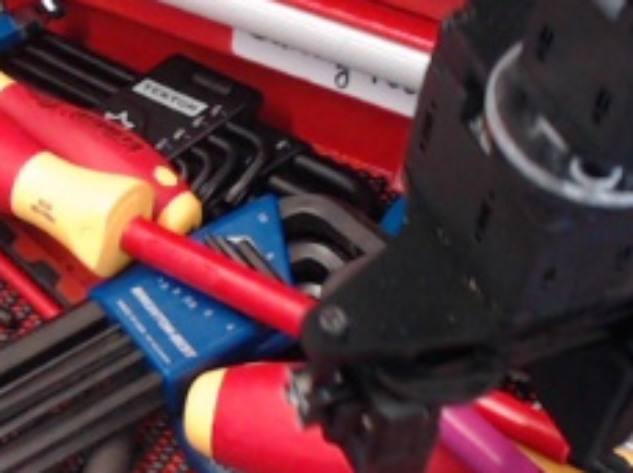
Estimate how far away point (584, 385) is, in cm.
38.1
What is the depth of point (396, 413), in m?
0.324
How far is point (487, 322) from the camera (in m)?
0.320
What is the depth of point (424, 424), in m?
0.329
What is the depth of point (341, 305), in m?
0.319
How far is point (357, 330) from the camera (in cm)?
31.6
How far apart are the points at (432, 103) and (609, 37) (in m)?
0.060
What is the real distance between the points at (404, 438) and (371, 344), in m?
0.026
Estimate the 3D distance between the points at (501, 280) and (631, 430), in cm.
7.9
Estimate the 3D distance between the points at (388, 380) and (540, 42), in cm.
7.7
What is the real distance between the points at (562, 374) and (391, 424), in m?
0.081
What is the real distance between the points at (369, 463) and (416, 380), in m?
0.019
